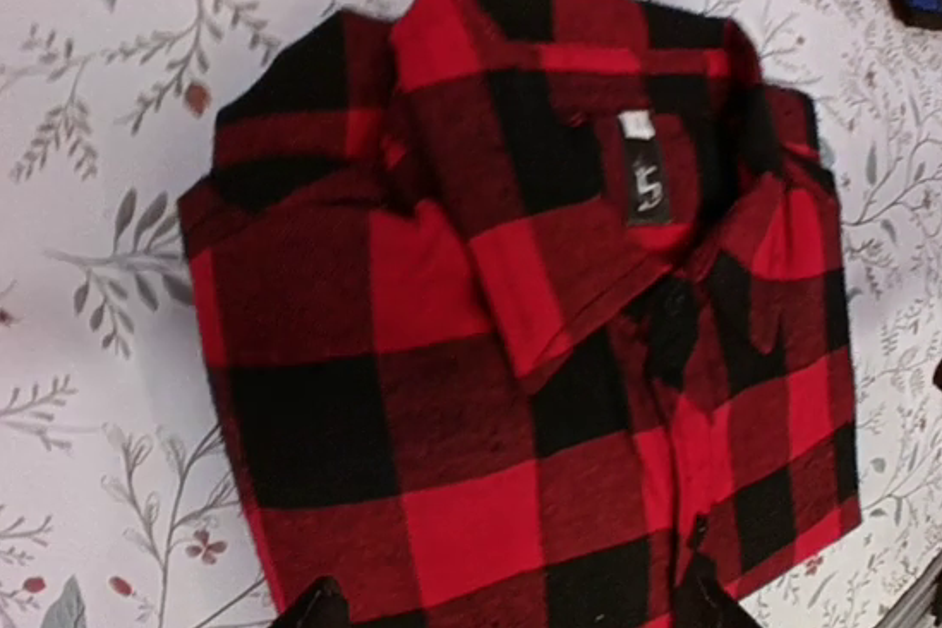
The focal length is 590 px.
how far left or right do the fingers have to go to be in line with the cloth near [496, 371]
0.2 inches to the left
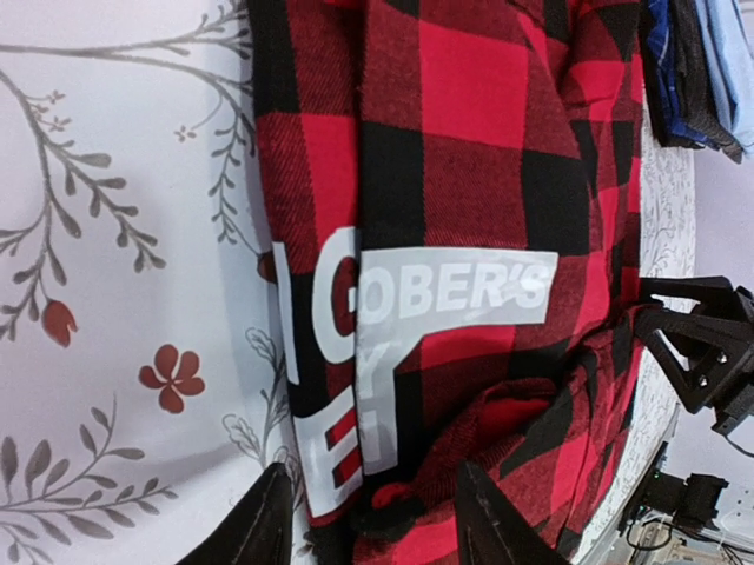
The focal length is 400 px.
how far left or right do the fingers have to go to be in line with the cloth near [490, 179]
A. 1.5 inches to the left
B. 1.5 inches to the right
B
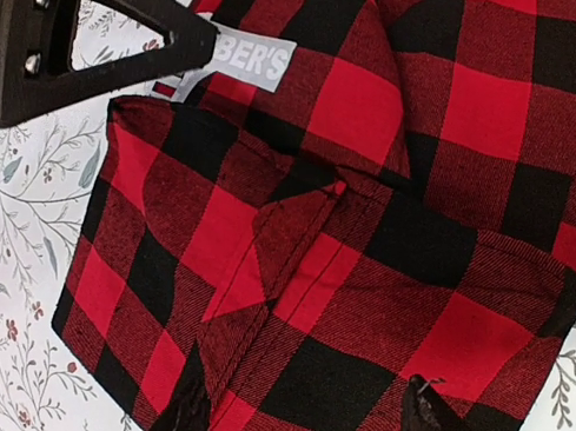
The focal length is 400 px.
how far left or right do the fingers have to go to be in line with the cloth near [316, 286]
0.2 inches to the right
